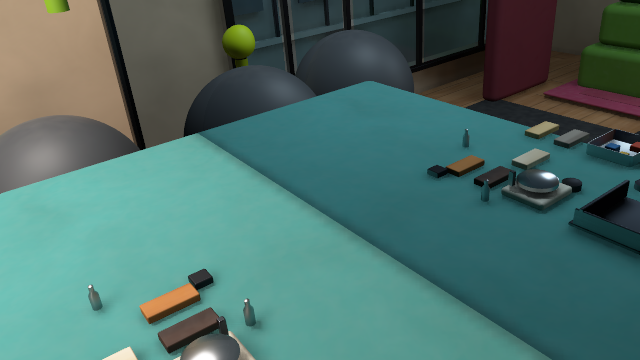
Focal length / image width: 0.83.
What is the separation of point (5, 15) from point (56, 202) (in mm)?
1567

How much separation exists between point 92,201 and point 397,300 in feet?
3.098

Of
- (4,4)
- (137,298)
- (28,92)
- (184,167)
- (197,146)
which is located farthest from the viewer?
(28,92)

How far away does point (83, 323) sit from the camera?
41.36 inches

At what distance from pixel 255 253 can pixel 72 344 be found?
1.344 feet

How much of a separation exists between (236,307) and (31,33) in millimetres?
2286

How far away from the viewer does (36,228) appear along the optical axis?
4.596ft

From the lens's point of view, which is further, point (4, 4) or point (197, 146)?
point (4, 4)

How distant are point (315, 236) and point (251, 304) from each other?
0.262 metres

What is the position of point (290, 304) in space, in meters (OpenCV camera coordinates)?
(-0.058, 0.246, 1.051)

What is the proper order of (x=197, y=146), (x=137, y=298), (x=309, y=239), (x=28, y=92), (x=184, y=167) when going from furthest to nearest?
(x=28, y=92), (x=197, y=146), (x=184, y=167), (x=309, y=239), (x=137, y=298)

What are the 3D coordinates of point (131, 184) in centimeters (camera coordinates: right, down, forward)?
(-56.3, 1.3, 159.0)

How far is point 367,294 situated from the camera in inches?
41.71

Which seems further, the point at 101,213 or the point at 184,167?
the point at 184,167

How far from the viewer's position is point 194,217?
1.386m

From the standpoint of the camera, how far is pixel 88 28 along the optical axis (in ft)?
9.243

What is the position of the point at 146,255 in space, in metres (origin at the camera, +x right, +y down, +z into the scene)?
(-0.406, 0.177, 1.246)

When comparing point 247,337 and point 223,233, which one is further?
point 223,233

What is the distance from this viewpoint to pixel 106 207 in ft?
4.835

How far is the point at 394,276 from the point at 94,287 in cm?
64.5

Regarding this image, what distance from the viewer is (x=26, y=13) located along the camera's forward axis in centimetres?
263.0

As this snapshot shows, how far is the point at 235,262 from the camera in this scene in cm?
119.3

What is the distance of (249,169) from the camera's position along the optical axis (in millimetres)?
1617
